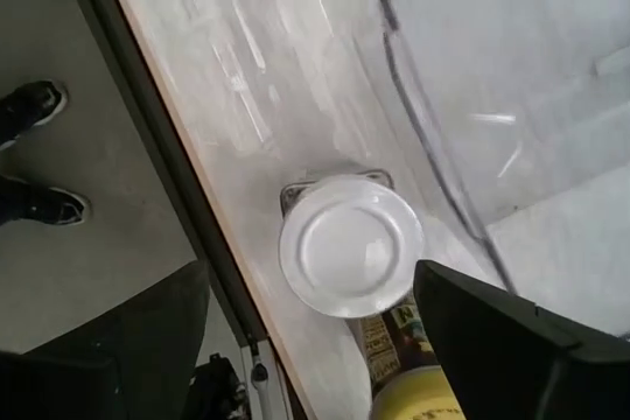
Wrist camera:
Operator: Which way must you shift to be aligned with the white-capped jar: left or right?
Robot: Right
Operator: Robot, how far forward along the gripper's pointing direction is the white-capped jar from your fingertips?
Robot: 1.2 in
